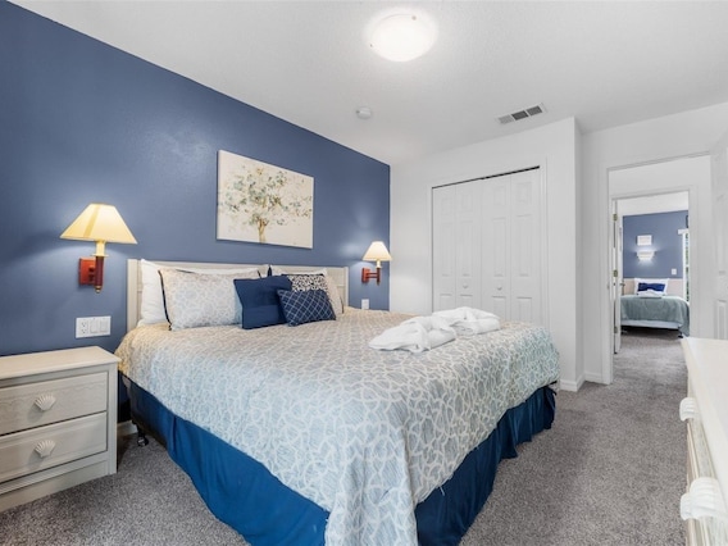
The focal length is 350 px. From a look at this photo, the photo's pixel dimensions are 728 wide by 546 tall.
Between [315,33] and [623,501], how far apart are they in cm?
302

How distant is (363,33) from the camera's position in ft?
7.11

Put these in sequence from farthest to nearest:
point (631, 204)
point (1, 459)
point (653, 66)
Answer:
point (631, 204) → point (653, 66) → point (1, 459)

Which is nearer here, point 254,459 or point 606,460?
point 254,459

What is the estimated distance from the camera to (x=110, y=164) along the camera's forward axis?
7.85 ft

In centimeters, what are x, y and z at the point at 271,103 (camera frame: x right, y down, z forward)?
(-79, -147, 309)

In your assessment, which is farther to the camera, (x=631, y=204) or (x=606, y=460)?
(x=631, y=204)

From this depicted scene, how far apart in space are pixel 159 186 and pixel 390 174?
2868mm

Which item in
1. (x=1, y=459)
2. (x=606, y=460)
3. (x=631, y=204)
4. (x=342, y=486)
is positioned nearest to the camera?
(x=342, y=486)

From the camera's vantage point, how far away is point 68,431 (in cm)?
181

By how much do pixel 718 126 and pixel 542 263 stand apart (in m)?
1.80

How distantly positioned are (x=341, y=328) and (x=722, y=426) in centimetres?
192

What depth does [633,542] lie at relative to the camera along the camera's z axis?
1345 mm

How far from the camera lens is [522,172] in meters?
3.55

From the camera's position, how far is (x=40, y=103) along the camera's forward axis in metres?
2.15

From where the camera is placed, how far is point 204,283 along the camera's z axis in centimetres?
243

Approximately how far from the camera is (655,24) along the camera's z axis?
199cm

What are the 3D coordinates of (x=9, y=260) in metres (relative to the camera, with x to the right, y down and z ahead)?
(-1.94, -0.07, 2.04)

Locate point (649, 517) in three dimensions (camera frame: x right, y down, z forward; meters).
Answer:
(1.25, 1.07, 1.48)

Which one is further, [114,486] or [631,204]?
[631,204]

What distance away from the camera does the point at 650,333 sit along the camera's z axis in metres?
6.23

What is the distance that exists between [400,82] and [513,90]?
91cm

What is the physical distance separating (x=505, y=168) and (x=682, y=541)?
10.4 feet
